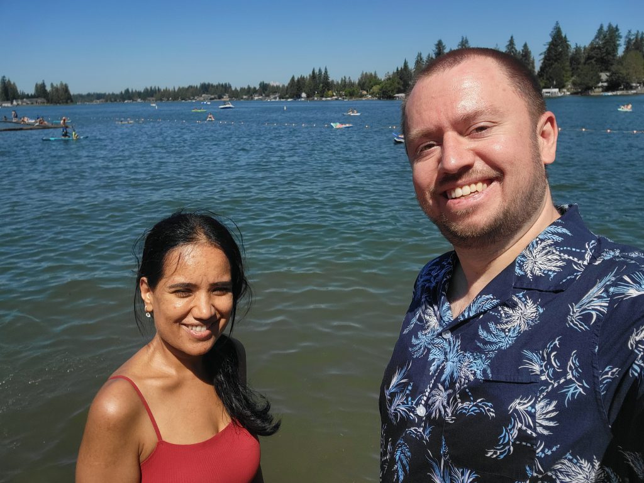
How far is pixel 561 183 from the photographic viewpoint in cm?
1620

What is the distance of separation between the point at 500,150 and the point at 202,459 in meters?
1.90

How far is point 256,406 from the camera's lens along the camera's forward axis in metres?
2.68

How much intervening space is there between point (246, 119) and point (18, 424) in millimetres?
75011

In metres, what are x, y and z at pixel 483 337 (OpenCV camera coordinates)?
(0.56, 0.33, 1.62)

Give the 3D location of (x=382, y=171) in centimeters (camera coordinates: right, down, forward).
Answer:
(261, -305, 2044)

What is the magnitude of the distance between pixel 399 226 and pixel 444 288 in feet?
30.7

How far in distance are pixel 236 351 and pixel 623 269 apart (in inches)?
77.8

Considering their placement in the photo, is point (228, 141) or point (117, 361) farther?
point (228, 141)

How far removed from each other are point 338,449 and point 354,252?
5.31 m

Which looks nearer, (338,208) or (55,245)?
(55,245)

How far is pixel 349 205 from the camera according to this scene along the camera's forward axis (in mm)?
13734

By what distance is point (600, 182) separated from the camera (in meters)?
16.4

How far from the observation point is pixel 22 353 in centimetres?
605

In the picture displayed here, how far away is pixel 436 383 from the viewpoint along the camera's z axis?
170 cm

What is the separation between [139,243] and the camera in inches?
397

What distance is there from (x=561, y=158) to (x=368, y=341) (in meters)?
20.2

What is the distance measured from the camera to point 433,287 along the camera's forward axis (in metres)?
2.10

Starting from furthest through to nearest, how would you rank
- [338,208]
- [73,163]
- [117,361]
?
[73,163] → [338,208] → [117,361]

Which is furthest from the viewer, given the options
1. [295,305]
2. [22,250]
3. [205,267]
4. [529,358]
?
[22,250]

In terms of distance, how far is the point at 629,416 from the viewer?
51.3 inches

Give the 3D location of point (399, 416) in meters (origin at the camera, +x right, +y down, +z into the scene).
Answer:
(0.30, 0.68, 1.84)

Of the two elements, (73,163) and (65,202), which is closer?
(65,202)
